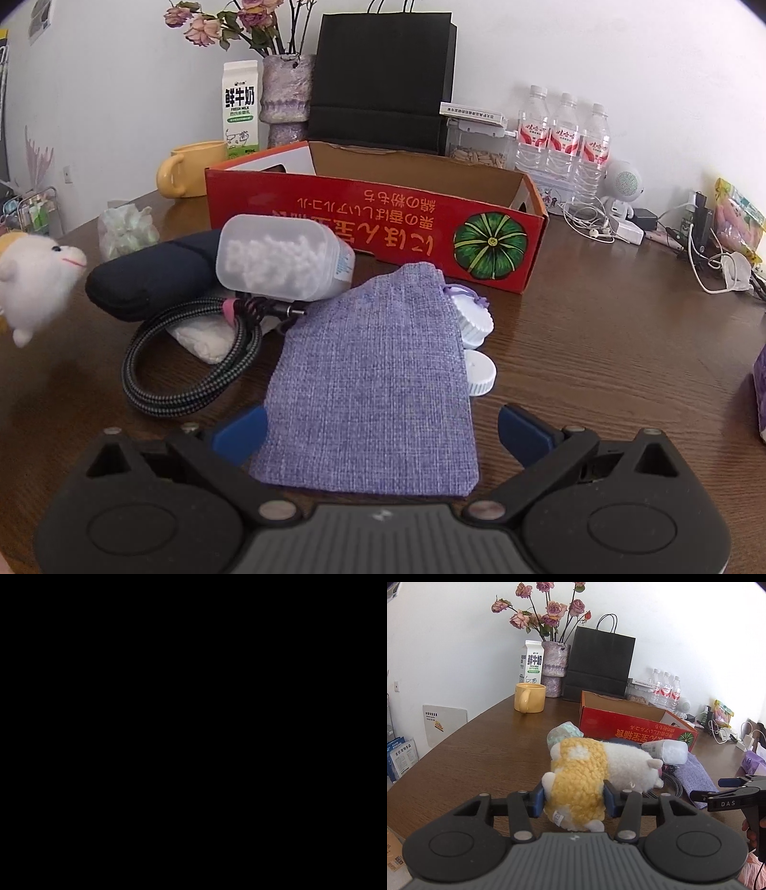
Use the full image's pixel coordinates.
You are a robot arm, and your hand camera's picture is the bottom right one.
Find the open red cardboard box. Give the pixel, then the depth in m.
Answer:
(629, 724), 0.398 m

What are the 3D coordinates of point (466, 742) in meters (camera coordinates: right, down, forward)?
(-0.215, 0.005, 0.303)

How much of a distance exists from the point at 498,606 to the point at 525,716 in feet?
1.603

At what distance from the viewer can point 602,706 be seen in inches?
24.06

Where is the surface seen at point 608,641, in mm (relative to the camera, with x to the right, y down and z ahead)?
(136, -407, 644)

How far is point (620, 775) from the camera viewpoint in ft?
0.516

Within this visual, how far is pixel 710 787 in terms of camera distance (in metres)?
0.265

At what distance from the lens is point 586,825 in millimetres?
116

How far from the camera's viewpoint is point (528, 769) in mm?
269

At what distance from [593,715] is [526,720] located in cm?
18.0

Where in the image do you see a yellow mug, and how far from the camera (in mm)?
[529, 697], 486 mm

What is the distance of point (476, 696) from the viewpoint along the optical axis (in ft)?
2.789

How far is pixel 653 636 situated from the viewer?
0.703 metres

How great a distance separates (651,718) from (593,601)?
61.3 centimetres

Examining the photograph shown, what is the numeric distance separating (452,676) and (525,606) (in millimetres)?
563

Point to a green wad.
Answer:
(563, 732)

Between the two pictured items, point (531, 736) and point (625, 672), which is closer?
point (531, 736)

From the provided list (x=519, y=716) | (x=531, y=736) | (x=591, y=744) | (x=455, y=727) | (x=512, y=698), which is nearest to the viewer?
(x=591, y=744)

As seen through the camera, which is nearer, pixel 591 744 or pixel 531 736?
pixel 591 744

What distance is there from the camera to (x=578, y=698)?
2.416ft
